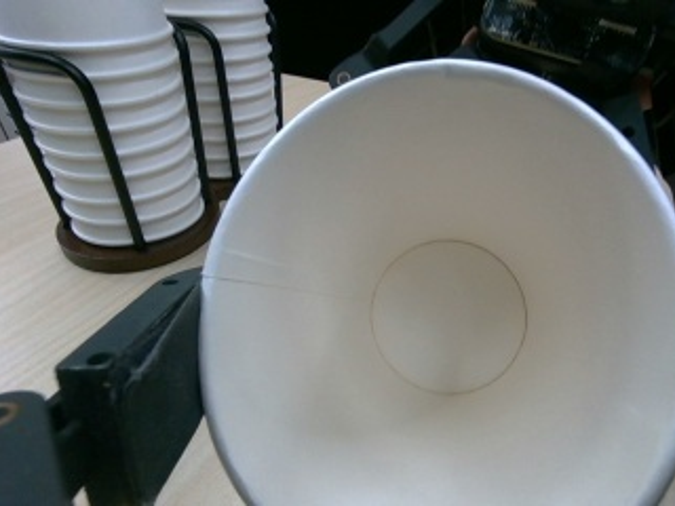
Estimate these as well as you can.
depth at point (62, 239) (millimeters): 306
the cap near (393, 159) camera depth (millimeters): no cap in view
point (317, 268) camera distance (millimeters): 98
